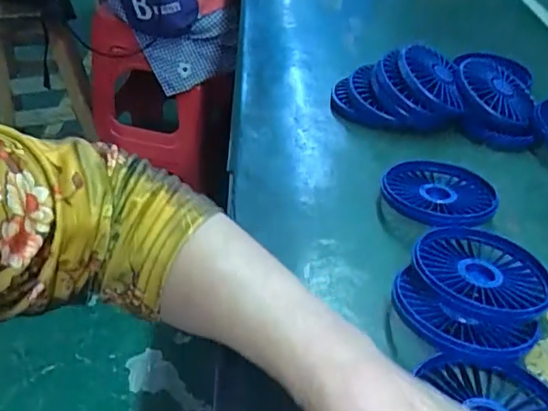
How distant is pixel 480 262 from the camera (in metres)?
0.358

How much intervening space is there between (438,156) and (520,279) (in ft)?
0.503

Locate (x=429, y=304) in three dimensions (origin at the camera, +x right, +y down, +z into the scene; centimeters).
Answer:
(9.9, 6.3, 33.6)

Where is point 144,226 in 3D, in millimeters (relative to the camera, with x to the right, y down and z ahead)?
(-72, 12, 293)

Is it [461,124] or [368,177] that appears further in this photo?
[461,124]

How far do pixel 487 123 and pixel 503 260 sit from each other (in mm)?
181

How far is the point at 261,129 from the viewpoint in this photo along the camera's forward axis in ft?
1.668

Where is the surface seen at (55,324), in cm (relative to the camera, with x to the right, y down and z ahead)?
(-46.2, 25.2, 111.1)

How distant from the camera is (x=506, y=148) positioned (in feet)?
1.621

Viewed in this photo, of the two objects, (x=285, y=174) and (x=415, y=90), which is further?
(x=415, y=90)

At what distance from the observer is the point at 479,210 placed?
15.88 inches

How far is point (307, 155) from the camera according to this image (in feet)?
1.583

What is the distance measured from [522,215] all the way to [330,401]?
27.9 cm

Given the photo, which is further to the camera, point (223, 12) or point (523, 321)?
point (223, 12)

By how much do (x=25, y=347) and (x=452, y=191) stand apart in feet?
3.193

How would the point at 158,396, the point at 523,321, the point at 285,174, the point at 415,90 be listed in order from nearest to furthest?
the point at 523,321, the point at 285,174, the point at 415,90, the point at 158,396

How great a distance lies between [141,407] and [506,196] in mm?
843

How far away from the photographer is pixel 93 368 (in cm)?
109.1

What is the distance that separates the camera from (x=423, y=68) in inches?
20.45

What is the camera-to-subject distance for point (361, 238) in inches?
16.10

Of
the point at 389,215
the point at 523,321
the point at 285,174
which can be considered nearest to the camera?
the point at 523,321

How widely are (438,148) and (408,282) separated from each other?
18.1 centimetres

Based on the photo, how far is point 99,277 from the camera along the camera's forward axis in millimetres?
298
